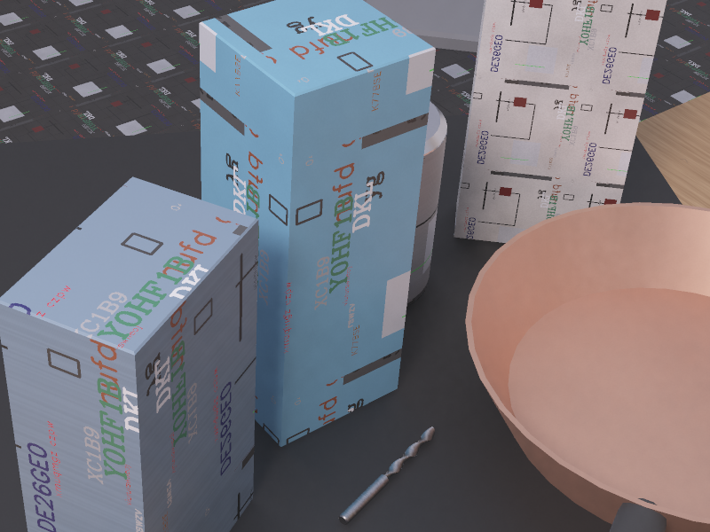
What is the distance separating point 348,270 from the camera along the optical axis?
608 millimetres

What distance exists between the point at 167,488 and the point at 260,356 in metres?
0.124

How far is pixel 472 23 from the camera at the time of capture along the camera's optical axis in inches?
78.41

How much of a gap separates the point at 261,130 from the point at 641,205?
0.930 ft

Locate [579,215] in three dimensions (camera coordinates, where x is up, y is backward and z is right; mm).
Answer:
(28, -745, 126)

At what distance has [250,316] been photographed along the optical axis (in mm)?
547

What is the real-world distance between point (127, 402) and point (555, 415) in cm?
27.4

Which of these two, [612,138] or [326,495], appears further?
[612,138]

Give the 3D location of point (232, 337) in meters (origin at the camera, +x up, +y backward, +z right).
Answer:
(-0.029, -0.536, -0.049)

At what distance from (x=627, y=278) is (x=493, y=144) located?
109 millimetres

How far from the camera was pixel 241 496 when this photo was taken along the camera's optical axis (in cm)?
60.8

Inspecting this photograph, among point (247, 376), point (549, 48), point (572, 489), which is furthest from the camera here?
point (549, 48)

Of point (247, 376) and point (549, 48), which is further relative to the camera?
point (549, 48)

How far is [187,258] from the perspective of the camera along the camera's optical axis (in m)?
0.499

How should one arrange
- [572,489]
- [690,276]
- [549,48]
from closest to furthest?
[572,489]
[549,48]
[690,276]

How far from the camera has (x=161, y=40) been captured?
2.814 m

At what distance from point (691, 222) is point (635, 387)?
4.58 inches

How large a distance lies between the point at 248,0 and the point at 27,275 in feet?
8.425

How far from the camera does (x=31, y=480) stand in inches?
20.82

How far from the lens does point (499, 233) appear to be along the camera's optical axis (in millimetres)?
788

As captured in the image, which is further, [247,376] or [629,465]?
[629,465]

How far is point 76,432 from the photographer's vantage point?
0.497 m

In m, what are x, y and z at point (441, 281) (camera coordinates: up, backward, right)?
(-0.009, -0.761, 0.050)
